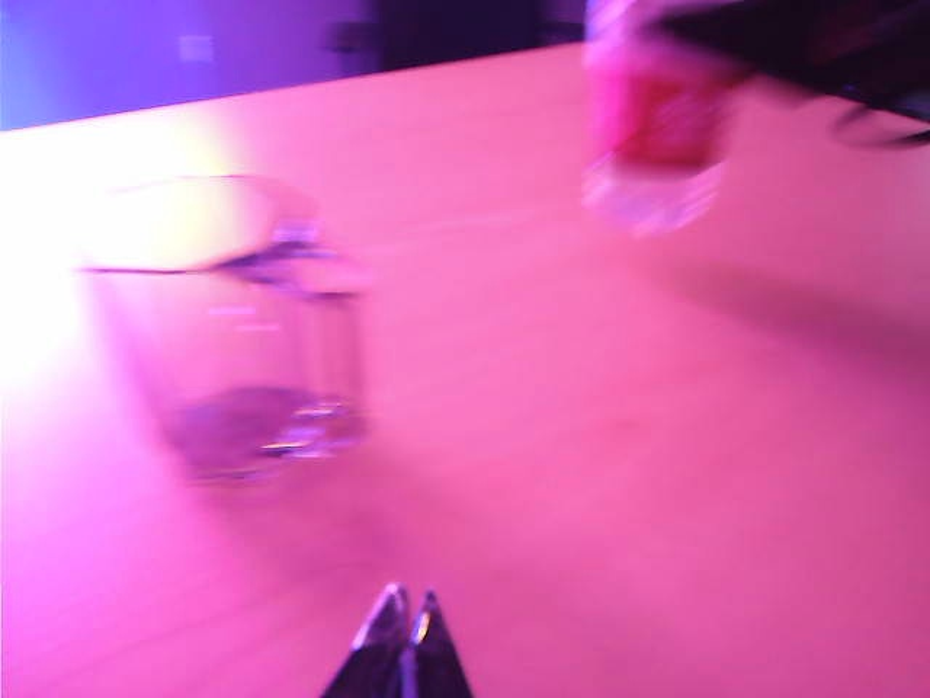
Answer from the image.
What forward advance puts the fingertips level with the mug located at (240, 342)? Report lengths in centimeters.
13.5 cm

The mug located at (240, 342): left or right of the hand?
left

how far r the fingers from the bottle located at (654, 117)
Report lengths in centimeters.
31.9 cm

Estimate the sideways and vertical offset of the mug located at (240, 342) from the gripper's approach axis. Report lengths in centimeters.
7.4 cm to the left and 2.9 cm down

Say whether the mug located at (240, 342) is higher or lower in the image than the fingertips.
higher

